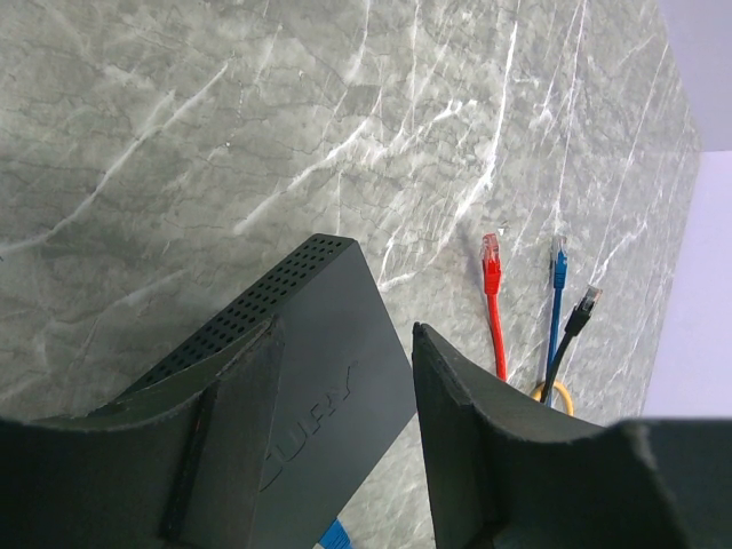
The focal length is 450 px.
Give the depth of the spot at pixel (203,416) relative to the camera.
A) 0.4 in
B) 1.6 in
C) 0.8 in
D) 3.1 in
D
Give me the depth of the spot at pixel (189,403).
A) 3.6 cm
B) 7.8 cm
B
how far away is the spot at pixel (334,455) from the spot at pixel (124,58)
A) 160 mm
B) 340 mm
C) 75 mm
A
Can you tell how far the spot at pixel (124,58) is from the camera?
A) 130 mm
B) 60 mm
A
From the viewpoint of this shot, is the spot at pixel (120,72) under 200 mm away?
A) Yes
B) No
A
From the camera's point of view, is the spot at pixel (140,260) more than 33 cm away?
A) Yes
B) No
B
